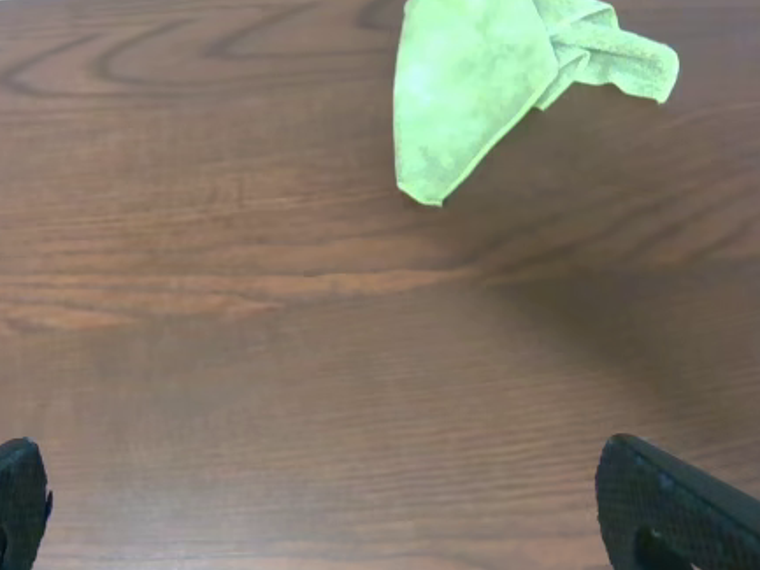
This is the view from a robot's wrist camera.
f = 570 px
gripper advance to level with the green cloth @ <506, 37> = 39 centimetres
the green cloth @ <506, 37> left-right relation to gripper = Right
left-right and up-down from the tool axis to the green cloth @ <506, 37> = Right: 14 centimetres / up: 6 centimetres
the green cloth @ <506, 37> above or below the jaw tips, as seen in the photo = Above
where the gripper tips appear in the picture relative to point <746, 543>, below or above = Above
